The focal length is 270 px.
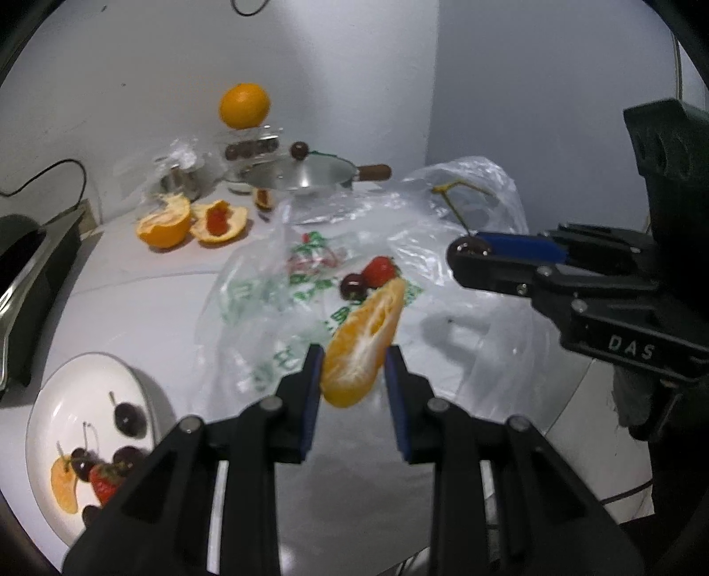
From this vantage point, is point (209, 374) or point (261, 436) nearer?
point (261, 436)

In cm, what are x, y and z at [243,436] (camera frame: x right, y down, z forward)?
(-3.0, 4.1, 6.2)

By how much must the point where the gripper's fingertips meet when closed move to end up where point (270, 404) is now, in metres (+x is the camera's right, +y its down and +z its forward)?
(-0.025, 0.002, -0.055)

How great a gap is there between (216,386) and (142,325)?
14.2 cm

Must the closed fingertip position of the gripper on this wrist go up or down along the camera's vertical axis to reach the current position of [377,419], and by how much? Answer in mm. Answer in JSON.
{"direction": "down", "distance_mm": 61}

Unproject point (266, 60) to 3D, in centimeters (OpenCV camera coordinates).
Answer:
(-18.8, -49.6, 42.1)

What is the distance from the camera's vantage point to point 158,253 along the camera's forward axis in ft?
1.06

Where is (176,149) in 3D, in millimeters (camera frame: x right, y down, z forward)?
(-323, -251, 375)

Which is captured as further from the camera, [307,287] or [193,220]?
[193,220]

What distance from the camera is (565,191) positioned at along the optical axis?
0.32 meters

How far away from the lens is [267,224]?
38.1cm

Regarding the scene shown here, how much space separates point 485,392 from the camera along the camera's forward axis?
0.19 meters

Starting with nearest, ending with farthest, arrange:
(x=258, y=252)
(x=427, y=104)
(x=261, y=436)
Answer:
1. (x=261, y=436)
2. (x=258, y=252)
3. (x=427, y=104)

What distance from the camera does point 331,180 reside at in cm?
40.2

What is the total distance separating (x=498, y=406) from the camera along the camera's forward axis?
179mm

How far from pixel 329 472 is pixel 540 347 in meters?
0.23

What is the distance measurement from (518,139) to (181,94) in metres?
0.66

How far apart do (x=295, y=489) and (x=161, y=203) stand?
429 mm

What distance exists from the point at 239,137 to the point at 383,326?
1.513 feet

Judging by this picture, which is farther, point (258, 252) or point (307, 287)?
point (307, 287)

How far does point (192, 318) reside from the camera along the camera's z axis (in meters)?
0.24

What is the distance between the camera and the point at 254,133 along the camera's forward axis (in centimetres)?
41.1

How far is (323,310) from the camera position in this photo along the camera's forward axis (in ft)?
0.85

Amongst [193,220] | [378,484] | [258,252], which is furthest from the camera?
[193,220]

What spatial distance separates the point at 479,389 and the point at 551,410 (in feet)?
0.25

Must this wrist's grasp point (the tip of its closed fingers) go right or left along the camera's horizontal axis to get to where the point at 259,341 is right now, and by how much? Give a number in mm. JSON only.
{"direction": "left", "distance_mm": 67}

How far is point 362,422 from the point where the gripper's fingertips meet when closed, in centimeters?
7.7
